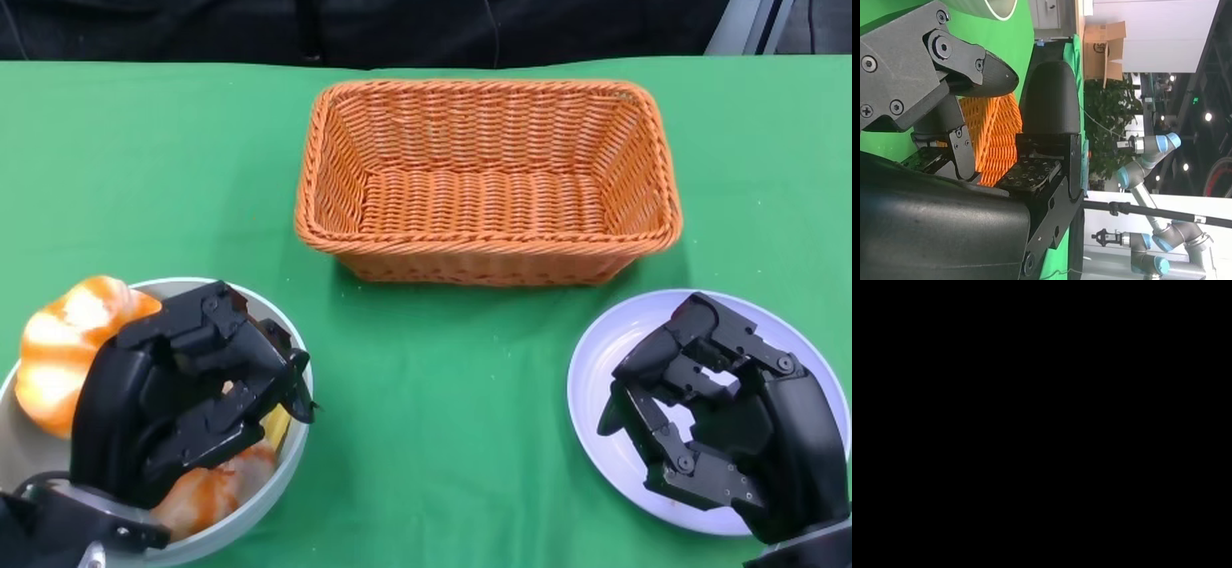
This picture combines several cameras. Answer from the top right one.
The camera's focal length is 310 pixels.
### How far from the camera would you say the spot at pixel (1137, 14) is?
94.0 inches

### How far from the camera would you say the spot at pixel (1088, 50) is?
94.3 inches

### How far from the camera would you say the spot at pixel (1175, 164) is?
224.5 inches

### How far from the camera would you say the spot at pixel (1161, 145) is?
52.1 inches

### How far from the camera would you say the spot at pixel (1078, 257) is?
49.5 inches

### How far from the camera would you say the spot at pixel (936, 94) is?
4.3 inches

